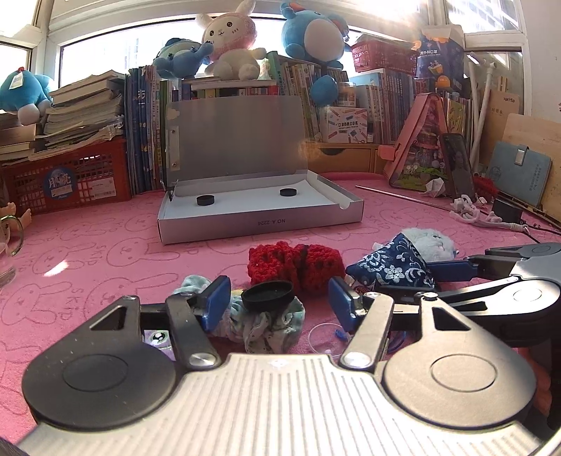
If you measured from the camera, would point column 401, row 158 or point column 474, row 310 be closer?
Point column 474, row 310.
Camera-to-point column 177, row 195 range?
0.500 m.
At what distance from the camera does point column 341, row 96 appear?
0.615 m.
